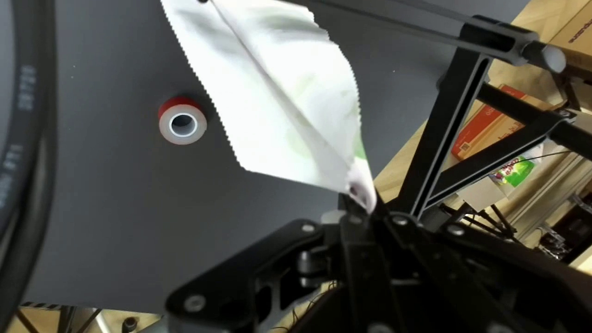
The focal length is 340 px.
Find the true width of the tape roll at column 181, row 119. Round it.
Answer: 5 cm
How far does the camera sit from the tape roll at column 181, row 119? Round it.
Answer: 40 cm
